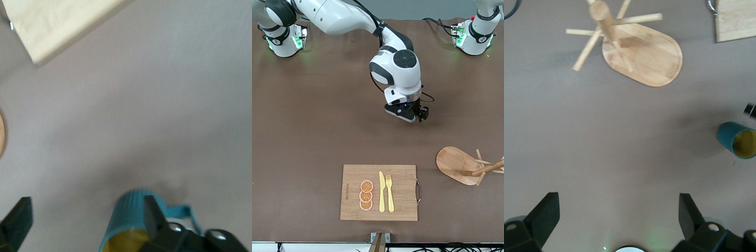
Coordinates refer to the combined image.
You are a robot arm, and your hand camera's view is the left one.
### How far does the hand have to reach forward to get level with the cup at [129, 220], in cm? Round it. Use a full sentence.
Depth-wise, along the approach, the cup at [129, 220] lies in front of the fingers by 4 cm.

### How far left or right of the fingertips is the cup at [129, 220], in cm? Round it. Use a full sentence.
Seen from the wrist camera, the cup at [129, 220] is offset from the fingertips by 4 cm right.

